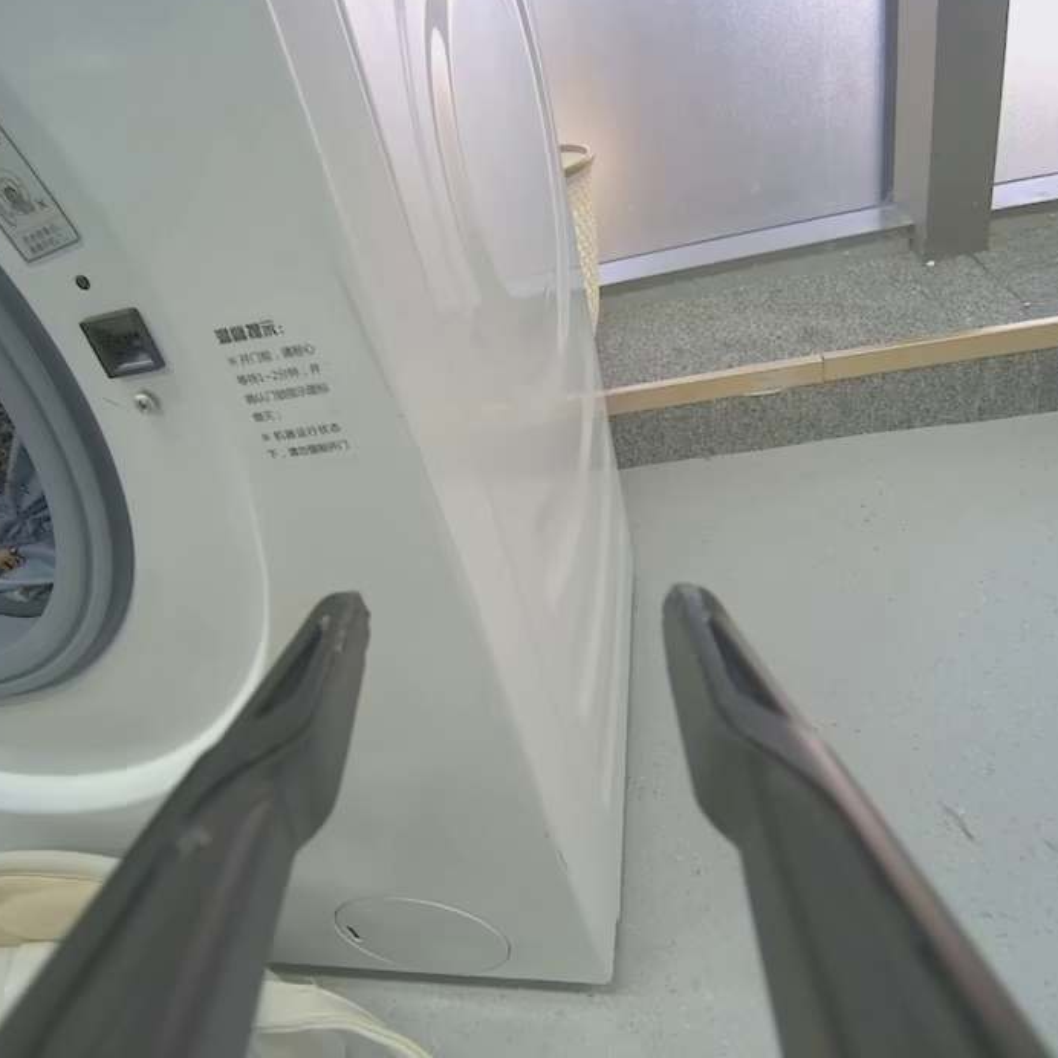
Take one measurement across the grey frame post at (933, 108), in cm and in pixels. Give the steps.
Physical size ≈ 13.0 cm
Edges: (893, 108), (999, 108)
Apparent size = 999 - 893 = 106 px
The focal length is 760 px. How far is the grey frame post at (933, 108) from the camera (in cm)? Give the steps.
Distance = focal length × physical size / apparent size = 760 × 13.0 / 106 = 93.2 cm
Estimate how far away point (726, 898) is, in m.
0.52
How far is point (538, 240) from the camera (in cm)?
47.3
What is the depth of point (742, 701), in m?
0.09
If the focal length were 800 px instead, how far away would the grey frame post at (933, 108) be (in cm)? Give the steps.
Distance = focal length × physical size / apparent size = 800 × 13.0 / 106 = 98.1 cm
